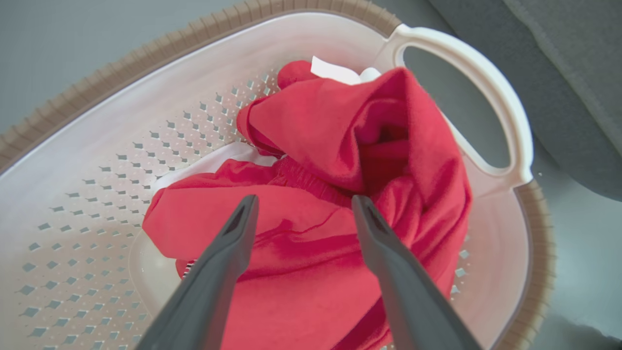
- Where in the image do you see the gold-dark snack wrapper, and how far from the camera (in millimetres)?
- No gold-dark snack wrapper in view, so I can't say.
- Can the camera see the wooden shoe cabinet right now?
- no
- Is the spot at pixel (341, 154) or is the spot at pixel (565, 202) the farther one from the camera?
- the spot at pixel (565, 202)
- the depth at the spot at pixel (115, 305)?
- 206 mm
